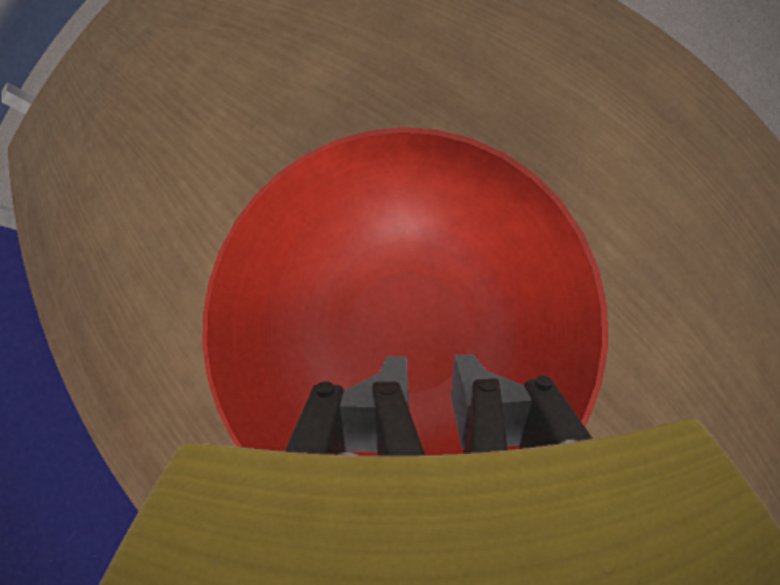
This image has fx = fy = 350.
Input: Exercise: find the lateral displacement from the fingertips to the bowl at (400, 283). Tell me briefly.
Output: From here, 0.7 cm to the left.
Input: Give the distance from the end effector fingertips to the surface at (629, 113). Tell me briefly.
Output: Roughly 25.2 cm.
Input: Give the distance from the end effector fingertips to the surface at (351, 117). Tell me briefly.
Output: Roughly 20.5 cm.
Input: How far into the scene is the bowl, counting from the camera? Answer in a sentence.
Output: I'd estimate 21.1 cm.
Input: Is the gap between the fingertips and the surface at (175, 329) smaller than 10 cm?
Output: no
